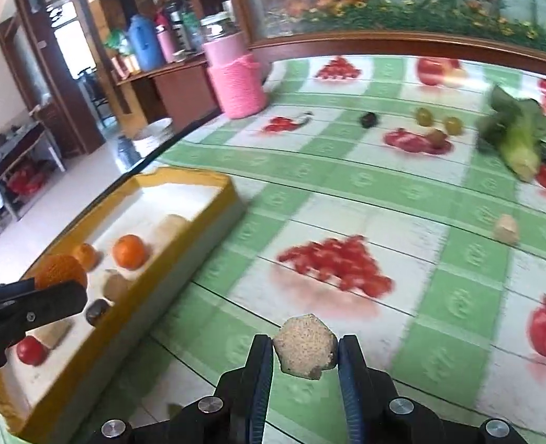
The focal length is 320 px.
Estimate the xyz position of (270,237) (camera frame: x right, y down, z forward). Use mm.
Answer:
(-2, 14, 284)

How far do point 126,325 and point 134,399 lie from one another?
0.055 metres

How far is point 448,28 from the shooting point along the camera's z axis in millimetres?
897

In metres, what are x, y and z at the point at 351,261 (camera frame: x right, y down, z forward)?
(0.060, 0.030, 0.241)

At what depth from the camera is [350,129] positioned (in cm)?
40.8

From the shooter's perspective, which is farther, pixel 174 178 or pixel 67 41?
pixel 67 41

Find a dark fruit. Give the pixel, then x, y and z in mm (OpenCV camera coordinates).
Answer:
[369,120], at (124, -137, 397)

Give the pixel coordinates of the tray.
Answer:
(178, 273)

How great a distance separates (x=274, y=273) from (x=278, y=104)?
381mm

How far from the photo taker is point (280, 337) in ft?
0.387

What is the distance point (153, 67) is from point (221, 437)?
1.955m

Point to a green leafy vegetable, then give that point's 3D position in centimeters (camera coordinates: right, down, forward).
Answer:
(521, 134), at (25.7, -10.2, 25.7)

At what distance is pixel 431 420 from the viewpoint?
5.9 centimetres

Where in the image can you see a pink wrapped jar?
[234,77]

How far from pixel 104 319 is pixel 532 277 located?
0.315 metres

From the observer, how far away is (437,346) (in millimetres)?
171

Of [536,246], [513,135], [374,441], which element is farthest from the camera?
[513,135]

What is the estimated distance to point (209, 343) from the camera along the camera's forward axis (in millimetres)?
218

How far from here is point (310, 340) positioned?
4.30 inches

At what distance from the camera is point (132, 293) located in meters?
0.214

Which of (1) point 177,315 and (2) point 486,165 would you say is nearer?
(1) point 177,315
